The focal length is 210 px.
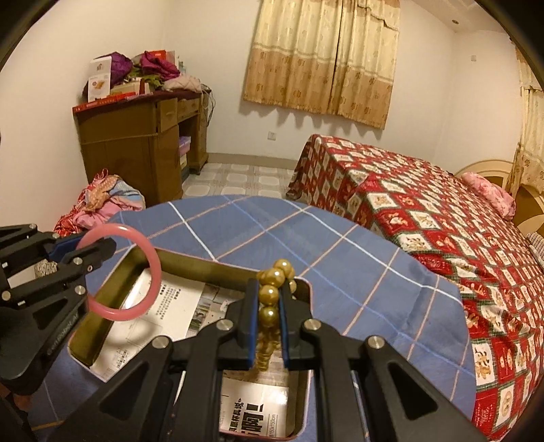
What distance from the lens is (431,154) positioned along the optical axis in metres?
1.938

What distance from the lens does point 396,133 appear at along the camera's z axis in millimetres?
1863

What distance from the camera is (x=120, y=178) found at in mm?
955

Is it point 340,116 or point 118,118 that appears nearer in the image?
point 118,118

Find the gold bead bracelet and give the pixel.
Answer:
(270, 299)

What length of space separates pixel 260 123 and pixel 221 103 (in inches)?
17.72

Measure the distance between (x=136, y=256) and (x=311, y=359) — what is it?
219 mm

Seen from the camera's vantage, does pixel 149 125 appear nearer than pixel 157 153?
Yes

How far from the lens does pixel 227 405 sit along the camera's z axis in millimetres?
128

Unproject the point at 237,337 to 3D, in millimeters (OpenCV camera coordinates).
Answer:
(-11, 42, 75)

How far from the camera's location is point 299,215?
1.176 feet

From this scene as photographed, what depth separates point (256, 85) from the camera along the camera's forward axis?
1599mm

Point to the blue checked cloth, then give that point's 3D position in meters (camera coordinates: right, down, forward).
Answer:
(306, 235), at (0.064, 0.005, 0.322)

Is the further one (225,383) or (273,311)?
(225,383)

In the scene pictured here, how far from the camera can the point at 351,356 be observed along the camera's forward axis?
0.063 metres

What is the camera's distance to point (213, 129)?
75.91 inches

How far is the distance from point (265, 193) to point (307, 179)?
520mm

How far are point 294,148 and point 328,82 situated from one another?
81.3 centimetres

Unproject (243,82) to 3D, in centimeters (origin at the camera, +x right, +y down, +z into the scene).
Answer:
(-21.4, -143.7, 162.7)
